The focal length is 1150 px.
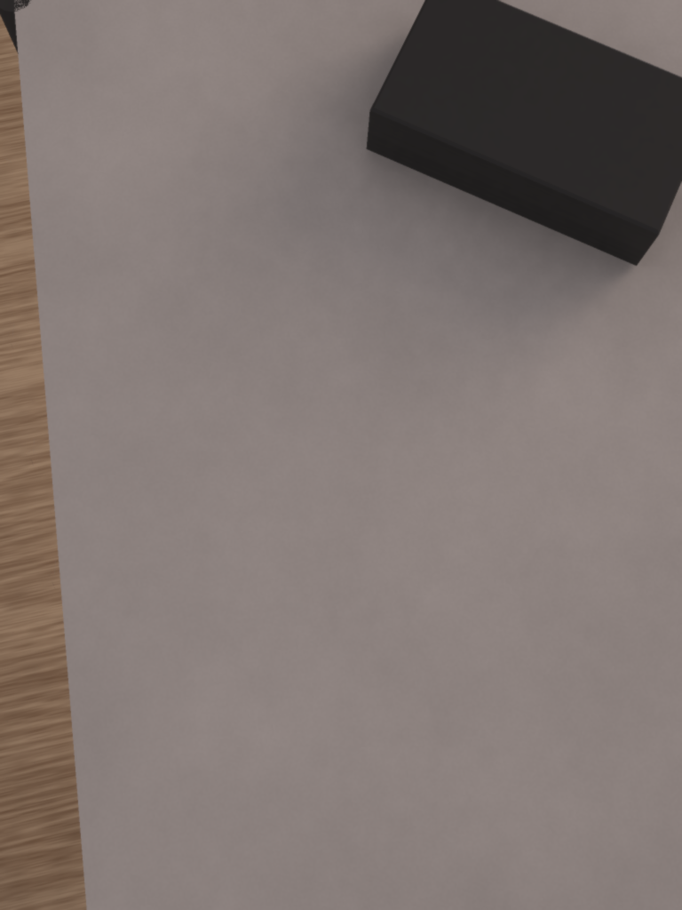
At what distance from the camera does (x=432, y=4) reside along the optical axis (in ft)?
1.030

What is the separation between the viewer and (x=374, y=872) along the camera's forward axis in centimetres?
28.7

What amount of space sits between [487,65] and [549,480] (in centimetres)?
11.3

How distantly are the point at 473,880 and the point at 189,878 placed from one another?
2.78 inches

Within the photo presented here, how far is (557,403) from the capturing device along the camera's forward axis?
0.314m

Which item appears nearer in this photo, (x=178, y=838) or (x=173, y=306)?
(x=178, y=838)

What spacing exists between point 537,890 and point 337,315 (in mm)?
158

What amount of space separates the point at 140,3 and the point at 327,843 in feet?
0.791

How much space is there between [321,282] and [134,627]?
0.107 meters

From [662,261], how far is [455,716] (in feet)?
0.455

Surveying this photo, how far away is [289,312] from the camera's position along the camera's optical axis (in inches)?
12.54

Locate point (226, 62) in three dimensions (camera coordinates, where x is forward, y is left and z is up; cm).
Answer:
(33.5, 3.3, 11.4)

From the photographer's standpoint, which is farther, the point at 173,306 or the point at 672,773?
the point at 173,306

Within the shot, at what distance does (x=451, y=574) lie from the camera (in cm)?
30.4

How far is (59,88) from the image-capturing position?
332 mm

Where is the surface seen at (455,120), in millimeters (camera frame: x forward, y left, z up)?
(307, -30, 89)

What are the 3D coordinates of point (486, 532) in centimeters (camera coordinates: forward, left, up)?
(30.6, -3.9, -2.1)

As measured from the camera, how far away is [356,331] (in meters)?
0.318

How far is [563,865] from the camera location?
28.8cm

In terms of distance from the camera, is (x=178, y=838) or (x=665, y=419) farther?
(x=665, y=419)

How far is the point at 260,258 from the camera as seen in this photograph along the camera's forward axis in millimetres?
322
